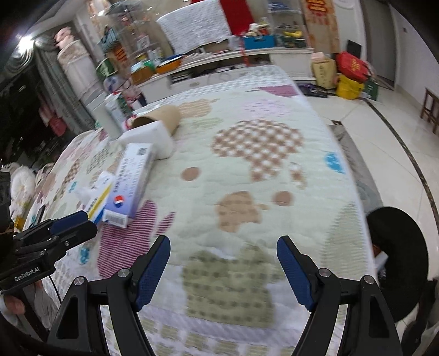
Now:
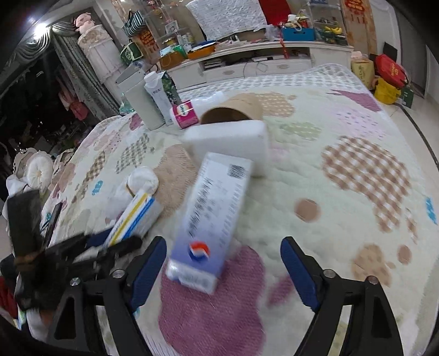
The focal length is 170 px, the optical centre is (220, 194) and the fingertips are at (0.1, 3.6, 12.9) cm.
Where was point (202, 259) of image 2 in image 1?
[120, 206]
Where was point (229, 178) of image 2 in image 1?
[137, 156]
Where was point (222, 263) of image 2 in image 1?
[131, 207]
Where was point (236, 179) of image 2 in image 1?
[141, 156]
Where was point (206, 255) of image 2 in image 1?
[122, 203]
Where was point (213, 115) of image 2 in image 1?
[136, 123]
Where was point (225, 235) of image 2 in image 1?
[132, 190]
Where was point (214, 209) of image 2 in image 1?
[128, 175]
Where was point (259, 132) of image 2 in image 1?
[155, 127]
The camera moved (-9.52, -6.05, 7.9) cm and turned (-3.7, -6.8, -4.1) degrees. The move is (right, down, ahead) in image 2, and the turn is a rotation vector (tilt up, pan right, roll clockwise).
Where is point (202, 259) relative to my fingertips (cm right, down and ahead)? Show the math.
In image 1: (120, 206)
Lens distortion: large, but it has little effect on this depth
Without the rotation = (120, 206) rotated by (3.7, 6.8, 4.1) degrees = (145, 189)
Disparity in y = 189 − 259 = -70 px
Pixels from centre = 189 − 194 = -5 px
Depth = (focal length × move down − pixels from centre × move ahead) / disparity = (170 × (-6.05) − (-5) × 7.9) / (-70) = (-1028.5 − (-39.5)) / (-70) = -989 / (-70) = 14.1 cm
Right of the camera ≈ -1.6 cm
Down from the camera ≈ 5.7 cm
Offset = (right, down, depth) − fingertips = (-1.6, 5.7, 14.1) − (0.1, 3.6, 12.9) = (-1.7, 2.1, 1.2) cm
Between the fingers? no
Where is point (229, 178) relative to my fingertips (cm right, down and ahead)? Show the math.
In image 1: (137, 156)
Lens distortion: too large to triangulate
Depth by eye ≈ 14.9 cm
Right of the camera = (x − centre x) × depth / focal length = (229 − 220) × 14.9 / 170 = 0.8 cm
Down from the camera = (y − centre y) × depth / focal length = (178 − 194) × 14.9 / 170 = -1.4 cm
Offset = (right, down, depth) − fingertips = (0.8, -1.4, 14.9) − (0.1, 3.6, 12.9) = (0.7, -5.0, 2.0) cm
Between the fingers? no
